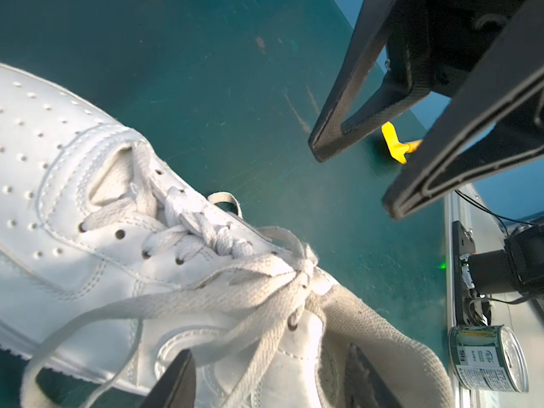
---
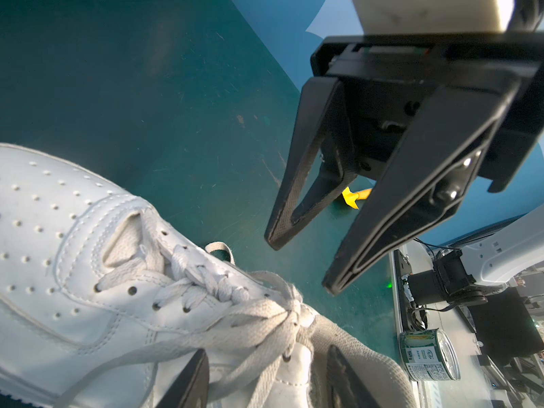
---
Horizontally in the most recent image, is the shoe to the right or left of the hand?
left
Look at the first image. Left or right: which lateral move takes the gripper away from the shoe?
right
